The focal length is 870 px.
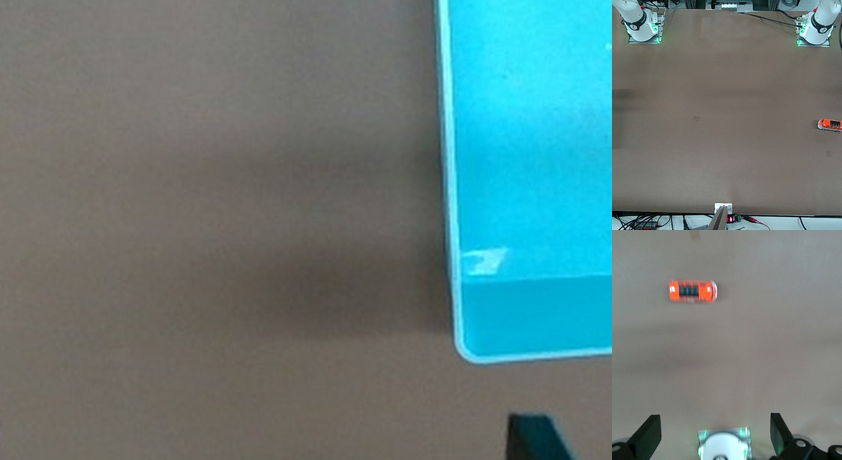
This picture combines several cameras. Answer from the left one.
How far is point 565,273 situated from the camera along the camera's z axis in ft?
1.917

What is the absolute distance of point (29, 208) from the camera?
0.585 metres

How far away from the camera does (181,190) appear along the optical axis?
1.898ft

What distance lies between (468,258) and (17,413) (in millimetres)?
329

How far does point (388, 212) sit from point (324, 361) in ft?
0.366

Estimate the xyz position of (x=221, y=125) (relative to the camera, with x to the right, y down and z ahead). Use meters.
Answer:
(-0.055, -0.069, 0.566)

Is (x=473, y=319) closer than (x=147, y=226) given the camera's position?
Yes

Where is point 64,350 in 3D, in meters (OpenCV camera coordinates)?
(-0.165, 0.081, 0.610)

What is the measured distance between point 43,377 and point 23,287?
65mm

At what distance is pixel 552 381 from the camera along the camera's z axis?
0.604 meters

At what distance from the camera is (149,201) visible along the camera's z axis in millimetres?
581

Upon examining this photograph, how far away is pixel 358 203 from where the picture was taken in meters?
0.577

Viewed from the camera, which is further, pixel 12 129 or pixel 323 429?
pixel 323 429

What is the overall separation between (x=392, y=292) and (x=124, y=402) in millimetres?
200

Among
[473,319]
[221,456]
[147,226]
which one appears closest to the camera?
[473,319]

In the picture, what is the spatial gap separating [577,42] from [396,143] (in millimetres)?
132

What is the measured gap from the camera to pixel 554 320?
20.75 inches

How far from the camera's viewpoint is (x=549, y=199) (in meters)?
0.571

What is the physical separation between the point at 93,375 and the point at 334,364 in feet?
0.542

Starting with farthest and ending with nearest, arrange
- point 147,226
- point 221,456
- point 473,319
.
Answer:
1. point 221,456
2. point 147,226
3. point 473,319

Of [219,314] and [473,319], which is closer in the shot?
[473,319]

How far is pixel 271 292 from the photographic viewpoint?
595 mm

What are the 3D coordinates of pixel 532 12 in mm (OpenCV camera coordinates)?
(144, -138, 540)
